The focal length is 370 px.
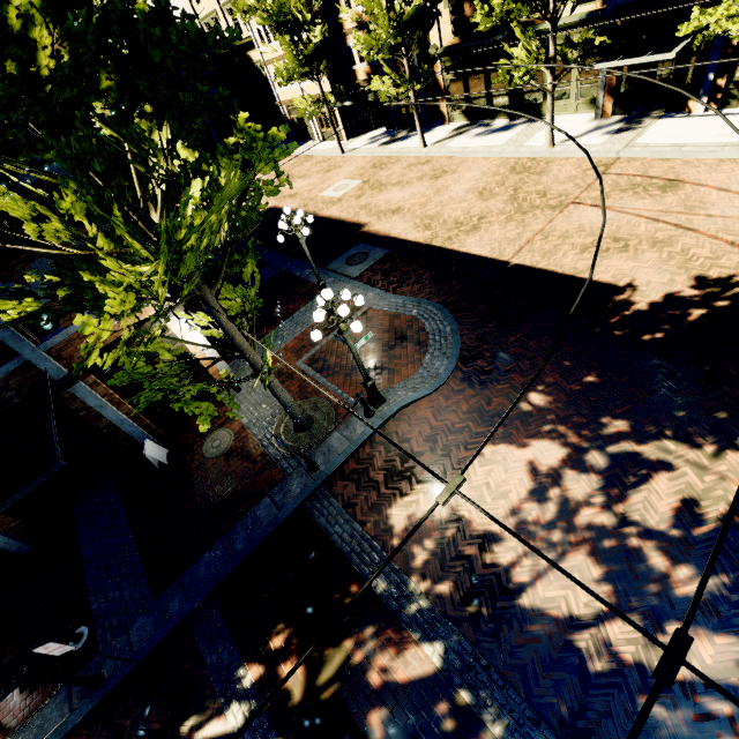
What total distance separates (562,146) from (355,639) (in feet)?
67.6

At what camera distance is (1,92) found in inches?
139

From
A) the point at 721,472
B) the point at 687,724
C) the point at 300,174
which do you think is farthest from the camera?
the point at 300,174

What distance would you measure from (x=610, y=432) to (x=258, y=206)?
8.26m

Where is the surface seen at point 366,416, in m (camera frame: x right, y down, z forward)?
(-0.07, 1.21, 9.59)

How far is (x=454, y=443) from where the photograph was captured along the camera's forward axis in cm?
853

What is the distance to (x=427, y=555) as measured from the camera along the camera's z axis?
7074mm

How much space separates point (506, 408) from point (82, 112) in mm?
8809

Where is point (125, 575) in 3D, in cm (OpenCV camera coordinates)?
(-571, 482, 864)

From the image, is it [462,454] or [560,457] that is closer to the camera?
[560,457]

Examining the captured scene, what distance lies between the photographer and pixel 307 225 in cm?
2031

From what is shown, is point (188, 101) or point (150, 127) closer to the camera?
point (188, 101)

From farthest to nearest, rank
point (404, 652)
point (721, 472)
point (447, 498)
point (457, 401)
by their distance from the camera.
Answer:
point (457, 401) → point (721, 472) → point (404, 652) → point (447, 498)

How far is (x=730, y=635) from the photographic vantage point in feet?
17.0

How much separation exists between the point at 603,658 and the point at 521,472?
3063mm

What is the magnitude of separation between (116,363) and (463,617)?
1015cm

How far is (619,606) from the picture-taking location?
18.9ft

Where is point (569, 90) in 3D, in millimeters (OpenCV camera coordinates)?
(10166, -14150, 18750)

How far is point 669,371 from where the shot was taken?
818 centimetres

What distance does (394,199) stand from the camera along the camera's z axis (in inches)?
755

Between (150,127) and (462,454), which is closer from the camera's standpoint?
(150,127)

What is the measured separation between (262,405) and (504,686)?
8.54 metres

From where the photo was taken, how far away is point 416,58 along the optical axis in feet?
73.9
